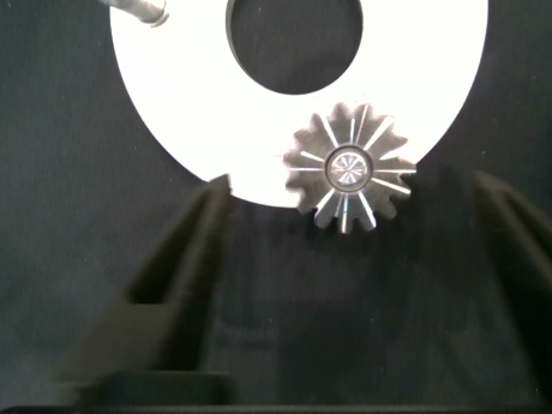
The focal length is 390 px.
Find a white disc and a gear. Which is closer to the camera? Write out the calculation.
White disc: pixel (223, 124), depth ≈ 15.2 cm
Gear: pixel (347, 167), depth ≈ 12.2 cm
Compare the depths: 12.2 < 15.2
Closer: gear
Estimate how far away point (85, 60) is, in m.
0.16
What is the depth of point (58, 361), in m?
0.19
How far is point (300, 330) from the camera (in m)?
0.18
